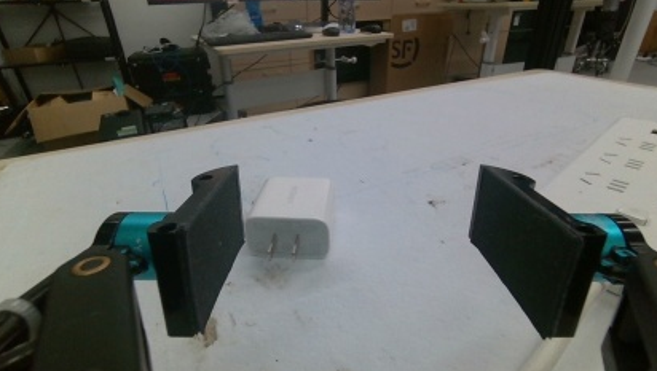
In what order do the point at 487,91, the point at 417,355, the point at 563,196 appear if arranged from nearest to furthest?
1. the point at 417,355
2. the point at 563,196
3. the point at 487,91

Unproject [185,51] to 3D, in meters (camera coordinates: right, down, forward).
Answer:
(-1.003, -0.942, 2.417)

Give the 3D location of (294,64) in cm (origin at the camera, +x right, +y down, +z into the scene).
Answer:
(-24.8, -87.5, 249.6)

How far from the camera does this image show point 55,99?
2105mm

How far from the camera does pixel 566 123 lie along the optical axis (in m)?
0.384

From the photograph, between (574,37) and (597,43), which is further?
(597,43)

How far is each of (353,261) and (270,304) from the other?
0.171ft

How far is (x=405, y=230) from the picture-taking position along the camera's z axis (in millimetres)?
220

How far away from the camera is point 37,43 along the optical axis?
244.7cm

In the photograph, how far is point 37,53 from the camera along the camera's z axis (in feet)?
7.536

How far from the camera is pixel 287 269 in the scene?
19.1 cm

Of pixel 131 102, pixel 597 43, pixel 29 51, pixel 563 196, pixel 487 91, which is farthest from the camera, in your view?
pixel 597 43

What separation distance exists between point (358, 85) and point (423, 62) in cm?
52.7

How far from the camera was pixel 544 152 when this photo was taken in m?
0.318

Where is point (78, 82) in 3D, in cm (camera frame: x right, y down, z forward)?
(-185.5, -77.1, 254.3)

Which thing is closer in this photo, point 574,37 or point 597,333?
point 597,333

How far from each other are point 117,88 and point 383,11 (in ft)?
6.258

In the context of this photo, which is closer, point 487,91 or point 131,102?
point 487,91

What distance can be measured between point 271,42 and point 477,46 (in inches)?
79.96

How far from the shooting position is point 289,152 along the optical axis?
1.085ft

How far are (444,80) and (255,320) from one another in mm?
2947

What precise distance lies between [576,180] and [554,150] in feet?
0.424

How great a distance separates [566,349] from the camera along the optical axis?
0.145 m
